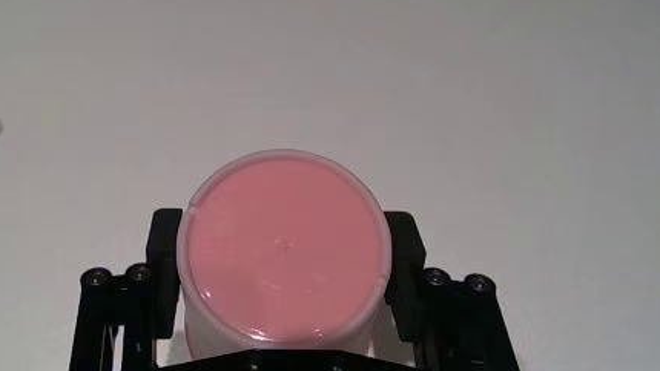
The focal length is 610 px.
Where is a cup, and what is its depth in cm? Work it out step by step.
Location: (283, 262)
Endpoints: (177, 254), (392, 253)
Size in the image = √((392 − 177)² + (254 − 253)²) = 215 px
True size ≈ 5.5 cm
Depth = focal length × true size ÷ size in the image = 610 × 5.5 ÷ 215 = 15.6 cm
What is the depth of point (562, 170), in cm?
25.0
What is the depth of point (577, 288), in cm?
22.8
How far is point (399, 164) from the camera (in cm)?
26.1
